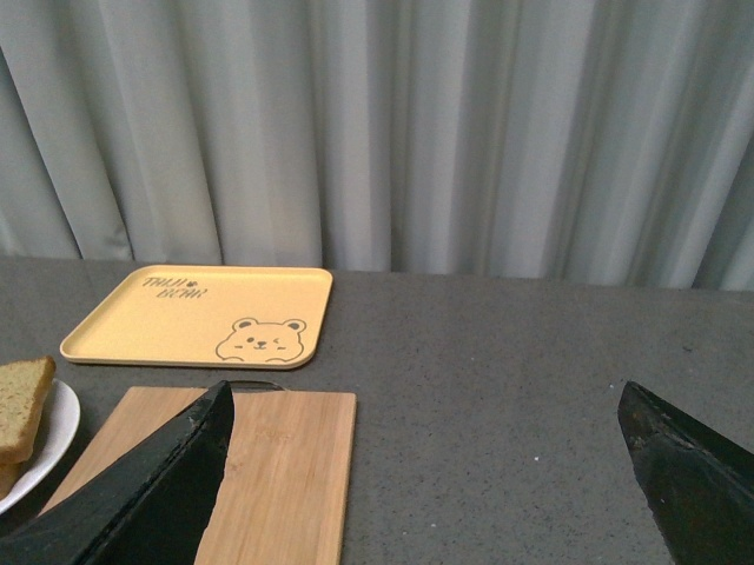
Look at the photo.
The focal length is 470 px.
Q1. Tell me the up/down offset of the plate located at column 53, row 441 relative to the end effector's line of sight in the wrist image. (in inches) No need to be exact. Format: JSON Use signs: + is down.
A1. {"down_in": 10}

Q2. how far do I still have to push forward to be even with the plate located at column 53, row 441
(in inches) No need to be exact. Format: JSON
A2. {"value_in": 8}

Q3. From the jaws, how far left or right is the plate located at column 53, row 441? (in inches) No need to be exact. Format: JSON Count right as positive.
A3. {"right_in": -12}

